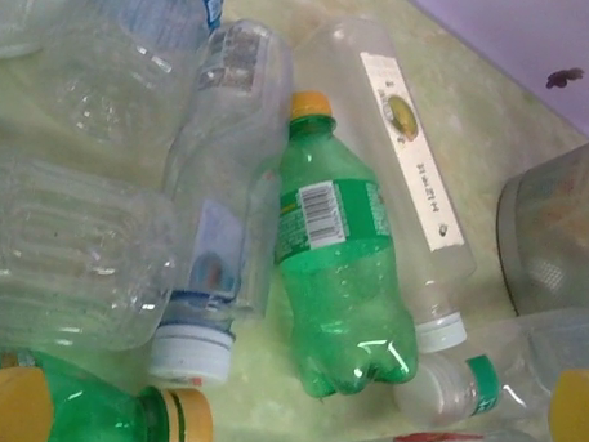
| which farther point (x=371, y=339) vs point (x=444, y=321) | point (x=444, y=321) |
| point (x=311, y=273) depth (from camera) | 9.6 inches |
| measured depth of point (x=65, y=387) | 6.0 inches |
| depth of point (x=209, y=271) | 7.8 inches |
| point (x=89, y=244) camera depth | 6.5 inches |
| distance from point (x=371, y=339) to point (x=438, y=135) | 9.9 inches |
| point (x=438, y=135) z distance from camera | 16.9 inches |
